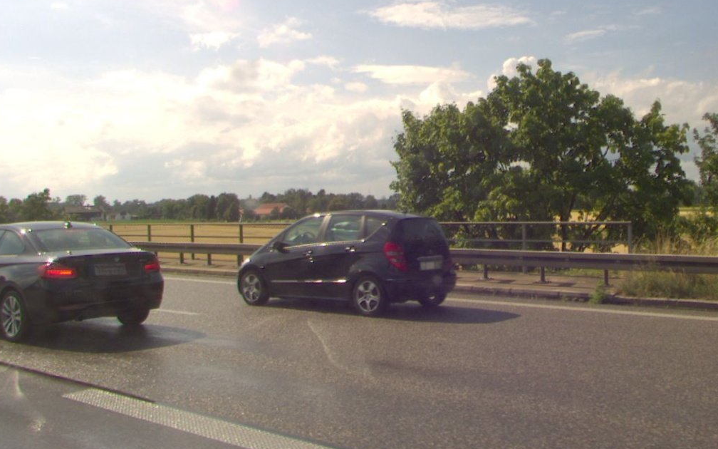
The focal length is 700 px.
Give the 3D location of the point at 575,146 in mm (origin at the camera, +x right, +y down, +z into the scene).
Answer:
(6828, -2357, 21498)

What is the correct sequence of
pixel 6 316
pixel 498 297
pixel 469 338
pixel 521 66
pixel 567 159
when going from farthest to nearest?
1. pixel 567 159
2. pixel 521 66
3. pixel 498 297
4. pixel 6 316
5. pixel 469 338

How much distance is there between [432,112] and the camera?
2598 centimetres

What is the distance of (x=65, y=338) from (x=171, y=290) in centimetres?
135

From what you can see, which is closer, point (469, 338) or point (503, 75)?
point (469, 338)

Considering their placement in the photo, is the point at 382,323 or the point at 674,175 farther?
the point at 674,175

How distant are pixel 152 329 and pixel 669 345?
21.5 ft

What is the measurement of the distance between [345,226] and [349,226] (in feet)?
0.22

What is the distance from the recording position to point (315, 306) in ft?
38.6

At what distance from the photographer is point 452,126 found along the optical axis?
73.1 ft

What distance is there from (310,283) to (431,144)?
12448mm

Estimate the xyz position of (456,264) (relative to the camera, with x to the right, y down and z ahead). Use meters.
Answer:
(1.49, 0.59, 10.56)

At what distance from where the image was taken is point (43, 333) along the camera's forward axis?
8.79 metres

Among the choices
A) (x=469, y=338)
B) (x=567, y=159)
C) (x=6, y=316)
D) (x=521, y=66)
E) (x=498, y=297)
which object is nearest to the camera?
(x=469, y=338)

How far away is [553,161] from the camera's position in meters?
23.2

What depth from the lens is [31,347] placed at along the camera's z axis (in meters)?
8.46

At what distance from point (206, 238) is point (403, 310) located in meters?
13.5

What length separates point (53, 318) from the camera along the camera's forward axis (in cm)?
855

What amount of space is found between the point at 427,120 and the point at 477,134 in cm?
370

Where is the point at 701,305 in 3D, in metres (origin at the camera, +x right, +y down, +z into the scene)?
(5.64, 1.28, 11.07)

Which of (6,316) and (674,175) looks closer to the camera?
(6,316)

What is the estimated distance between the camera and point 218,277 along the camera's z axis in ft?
59.0

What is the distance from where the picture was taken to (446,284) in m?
10.3
